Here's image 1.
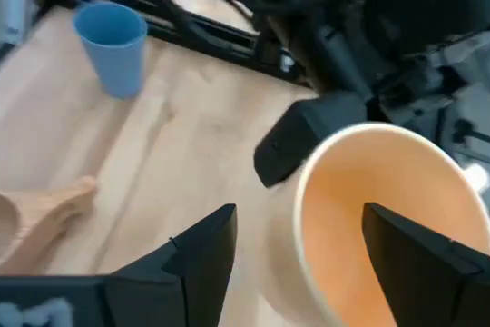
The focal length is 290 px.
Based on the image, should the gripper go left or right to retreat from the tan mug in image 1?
left
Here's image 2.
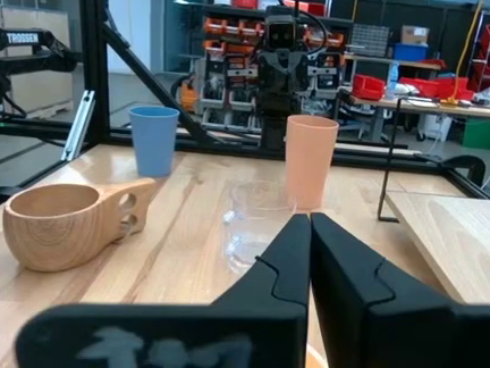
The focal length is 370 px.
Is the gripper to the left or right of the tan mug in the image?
right
